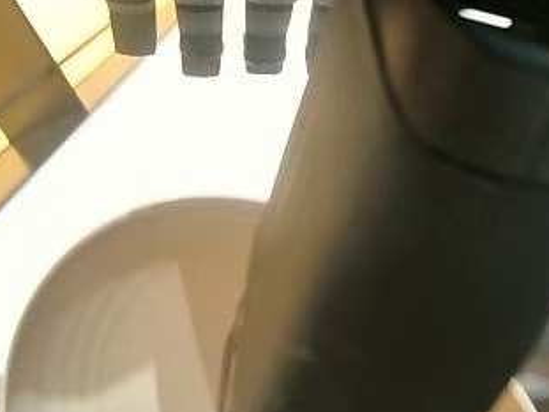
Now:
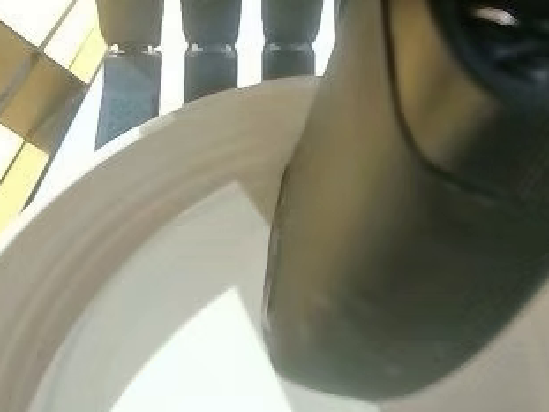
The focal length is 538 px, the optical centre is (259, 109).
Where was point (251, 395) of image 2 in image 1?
out of view
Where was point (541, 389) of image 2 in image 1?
out of view
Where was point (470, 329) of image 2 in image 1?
on the gripper
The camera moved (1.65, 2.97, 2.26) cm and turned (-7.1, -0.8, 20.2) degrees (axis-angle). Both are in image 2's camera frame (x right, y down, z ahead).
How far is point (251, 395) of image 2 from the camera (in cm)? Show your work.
Match in image 1: out of view, so can't triangulate
Estimated depth: about 12.0 cm
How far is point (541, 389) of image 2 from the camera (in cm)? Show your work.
Match in image 1: out of view, so can't triangulate
Estimated depth: about 13.0 cm
